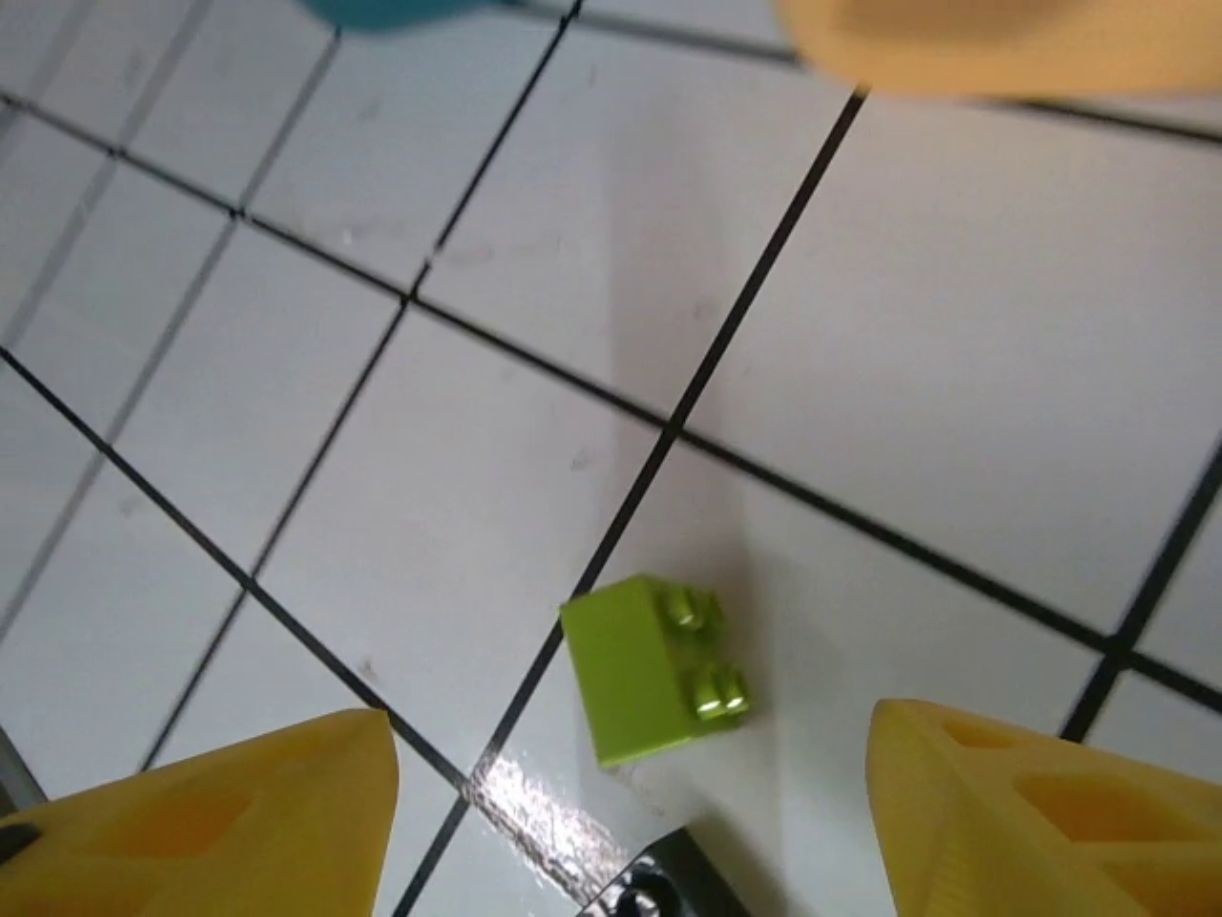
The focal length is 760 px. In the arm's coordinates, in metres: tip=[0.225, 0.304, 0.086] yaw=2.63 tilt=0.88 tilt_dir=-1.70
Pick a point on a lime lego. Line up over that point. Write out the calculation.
Lime lego: pixel (655, 669)
Going straight down, the gripper lands at: (772, 736)
Offset right in the image ≈ -0.013 m
Offset up in the image ≈ 0.012 m
Image right, in the arm's axes = (cos(yaw), sin(yaw)) = (cos(2.63), sin(2.63)) = (-0.872, 0.490)
Image up, in the arm's axes = (-sin(yaw), cos(yaw)) = (-0.490, -0.872)
Move = offset right × image right + offset up × image up = -0.013 × (-0.872, 0.490) + 0.012 × (-0.490, -0.872) = (0.005, -0.017) m
Target = tip + move = (0.225, 0.304) + (0.005, -0.017) = (0.230, 0.287) m
Length of the move = √(0.005² + (-0.017)²) = 0.018 m
Already lined up (within 0.02 m)? 0.018 < 0.02, so yes
